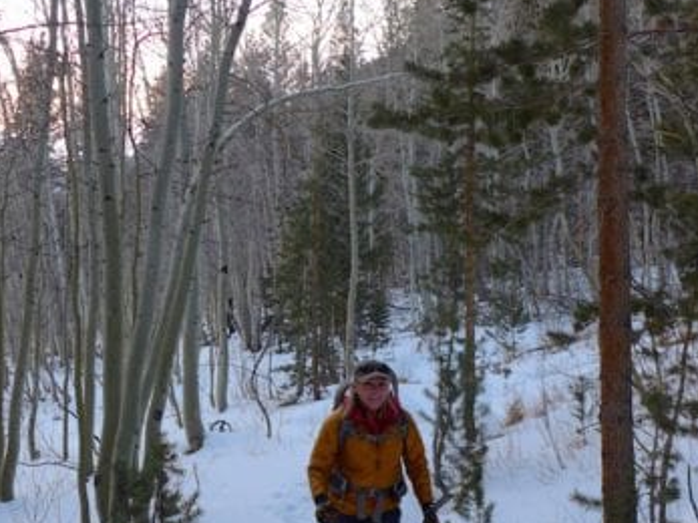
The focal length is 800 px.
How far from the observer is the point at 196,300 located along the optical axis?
12.5 m

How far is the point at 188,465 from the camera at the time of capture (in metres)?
11.1

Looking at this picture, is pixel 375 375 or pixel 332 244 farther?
pixel 332 244

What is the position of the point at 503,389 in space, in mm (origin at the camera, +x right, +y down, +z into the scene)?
(2770, 2329, 14706)

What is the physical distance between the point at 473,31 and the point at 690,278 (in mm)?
7015

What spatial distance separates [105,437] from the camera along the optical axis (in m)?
6.60

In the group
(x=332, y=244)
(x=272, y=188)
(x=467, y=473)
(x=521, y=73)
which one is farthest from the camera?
(x=272, y=188)

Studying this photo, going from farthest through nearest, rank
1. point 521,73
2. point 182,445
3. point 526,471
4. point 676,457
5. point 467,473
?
point 182,445 → point 526,471 → point 467,473 → point 521,73 → point 676,457

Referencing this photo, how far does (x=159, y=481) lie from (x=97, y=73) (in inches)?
132

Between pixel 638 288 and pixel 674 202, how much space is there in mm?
545

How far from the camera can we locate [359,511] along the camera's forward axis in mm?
4659

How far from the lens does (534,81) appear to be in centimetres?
548

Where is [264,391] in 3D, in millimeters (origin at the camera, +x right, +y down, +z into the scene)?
(-2362, 3619, 21955)

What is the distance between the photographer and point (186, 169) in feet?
36.4

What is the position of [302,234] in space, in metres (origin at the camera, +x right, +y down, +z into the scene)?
(-1.24, -0.69, 21.02)

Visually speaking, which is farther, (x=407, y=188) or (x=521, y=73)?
(x=407, y=188)

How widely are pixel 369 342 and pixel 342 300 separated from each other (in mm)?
2956

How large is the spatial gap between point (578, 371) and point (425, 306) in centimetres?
970

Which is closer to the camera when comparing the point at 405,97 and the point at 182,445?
the point at 182,445

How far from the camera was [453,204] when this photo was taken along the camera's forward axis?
36.2 feet

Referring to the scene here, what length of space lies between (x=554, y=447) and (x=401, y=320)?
2119 cm

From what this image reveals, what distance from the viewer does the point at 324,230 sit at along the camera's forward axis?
20.8 m

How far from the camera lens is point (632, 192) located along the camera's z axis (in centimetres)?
515
